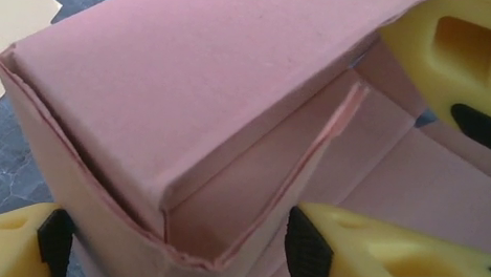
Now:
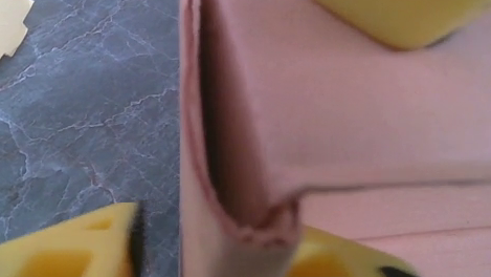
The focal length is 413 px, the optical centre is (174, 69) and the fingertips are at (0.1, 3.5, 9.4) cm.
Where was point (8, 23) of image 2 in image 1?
[38, 21]
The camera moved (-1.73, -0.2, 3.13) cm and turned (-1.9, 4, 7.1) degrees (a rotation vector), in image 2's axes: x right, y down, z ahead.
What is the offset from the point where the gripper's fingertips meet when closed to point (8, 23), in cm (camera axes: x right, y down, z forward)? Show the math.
Same point in image 1: (38, 21)
Lens distortion: small
Without the rotation = (38, 21) rotated by (1.9, -4, -7.1) degrees = (-1, 25)
Shift in x = -1 − 8 = -9 px, too small to triangulate
Estimated depth ≈ 18.7 cm
Right of the camera = (x − centre x) × depth / focal length = (8 − 174) × 18.7 / 413 = -7.5 cm
Down from the camera = (y − centre y) × depth / focal length = (23 − 69) × 18.7 / 413 = -2.1 cm
From the fingertips = (right, down, depth) − fingertips = (-7.5, -2.1, 18.7) − (0.1, 3.5, 9.4) = (-7.6, -5.6, 9.3) cm
Between the fingers? no
